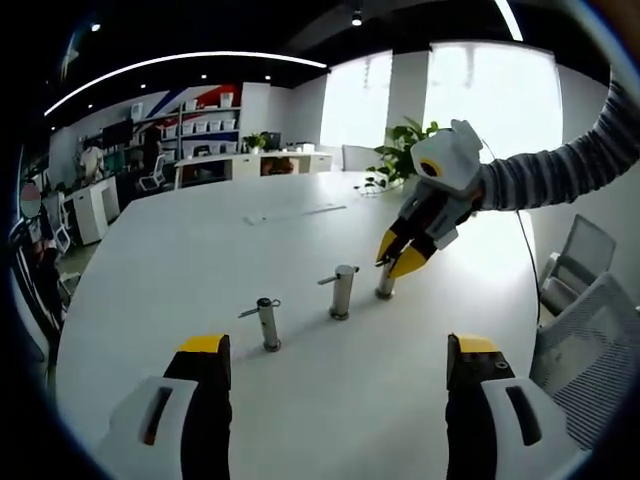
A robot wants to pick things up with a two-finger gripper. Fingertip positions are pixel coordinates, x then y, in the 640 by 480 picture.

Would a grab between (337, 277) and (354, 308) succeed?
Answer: Yes

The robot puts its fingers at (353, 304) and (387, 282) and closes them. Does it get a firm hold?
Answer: No

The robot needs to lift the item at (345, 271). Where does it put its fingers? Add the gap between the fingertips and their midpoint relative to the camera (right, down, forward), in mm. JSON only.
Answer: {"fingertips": [[310, 292], [362, 292]], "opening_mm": 58, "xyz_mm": [2, 53, 228]}

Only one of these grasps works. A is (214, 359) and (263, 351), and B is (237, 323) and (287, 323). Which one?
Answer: B

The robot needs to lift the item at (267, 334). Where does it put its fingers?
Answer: [[257, 345], [276, 313]]

